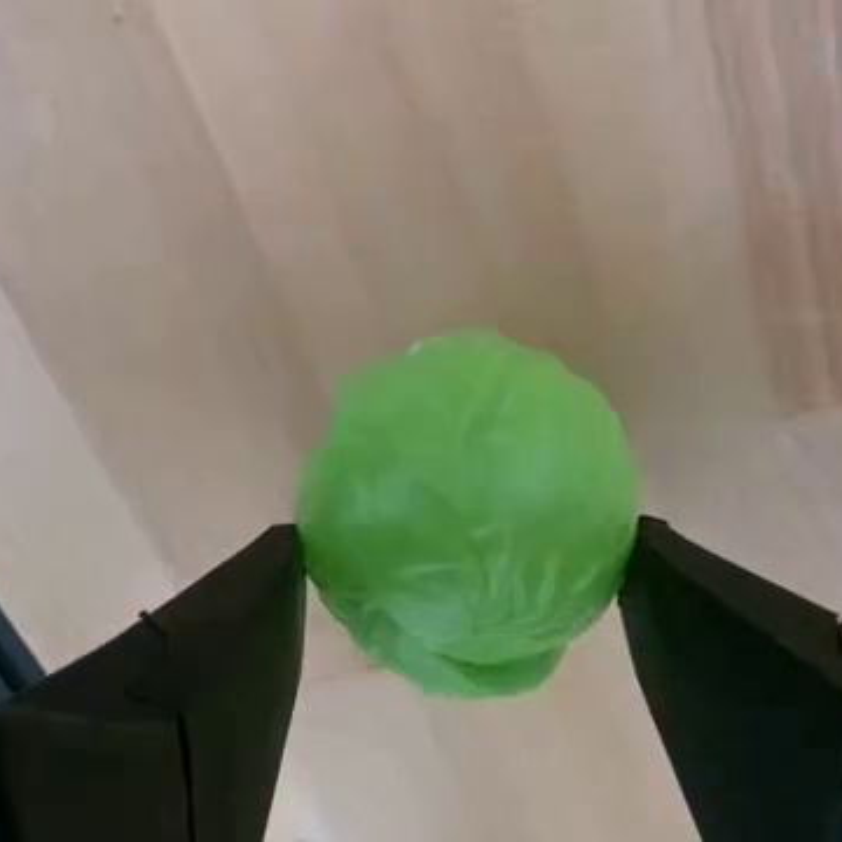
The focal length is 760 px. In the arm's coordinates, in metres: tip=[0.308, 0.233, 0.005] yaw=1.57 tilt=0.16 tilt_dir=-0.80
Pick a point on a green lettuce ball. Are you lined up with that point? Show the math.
Green lettuce ball: at (471, 480)
Where the gripper would land: (460, 553)
Error right in the image ≈ 0.001 m
Error up in the image ≈ 0.019 m
Image right, in the arm's axes = (cos(yaw), sin(yaw)) = (cos(1.57), sin(1.57)) = (0.001, 1.000)
Image up, in the arm's axes = (-sin(yaw), cos(yaw)) = (-1.000, 0.001)
Move = error right · image right + error up · image up = 0.001 · (0.001, 1.000) + 0.019 · (-1.000, 0.001) = (-0.019, 0.001) m
Target = tip + move = (0.308, 0.233) + (-0.019, 0.001) = (0.289, 0.234) m
Distance to move = √((-0.019)² + 0.001²) = 0.019 m
Lined up (within 0.02 m)? 0.019 < 0.02, so yes
